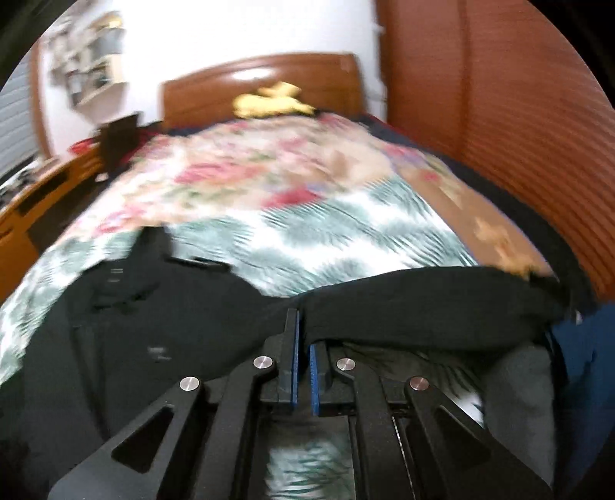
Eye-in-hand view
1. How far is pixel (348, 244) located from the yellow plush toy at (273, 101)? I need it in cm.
My estimate is 131.1 centimetres.
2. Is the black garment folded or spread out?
Mostly spread out
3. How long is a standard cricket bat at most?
About 96.5 cm
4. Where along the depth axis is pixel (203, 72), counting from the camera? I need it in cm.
Depth: 121.6 centimetres.
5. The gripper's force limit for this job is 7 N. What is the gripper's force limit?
7 N
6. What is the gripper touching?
The gripper is touching the sleeve of a black garment.
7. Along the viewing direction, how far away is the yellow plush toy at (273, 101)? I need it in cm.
About 123.4 centimetres from the camera.
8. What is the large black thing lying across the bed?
It is a black garment that looks like a jacket.
